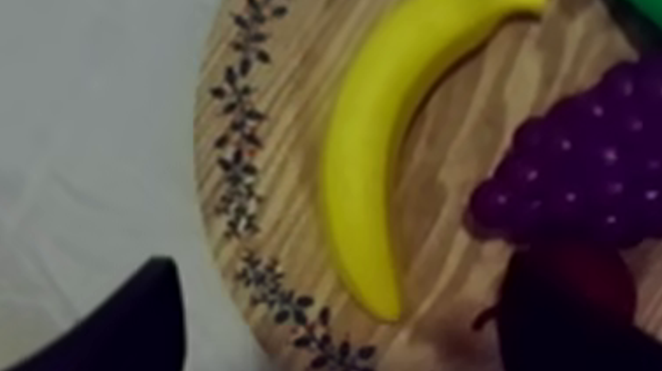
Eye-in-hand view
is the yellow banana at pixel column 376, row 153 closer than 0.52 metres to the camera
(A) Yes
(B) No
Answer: A
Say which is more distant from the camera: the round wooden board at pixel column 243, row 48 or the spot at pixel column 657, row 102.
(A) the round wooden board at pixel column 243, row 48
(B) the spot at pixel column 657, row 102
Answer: A
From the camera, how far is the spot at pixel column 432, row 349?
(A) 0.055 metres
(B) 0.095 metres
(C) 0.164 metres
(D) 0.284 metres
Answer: D
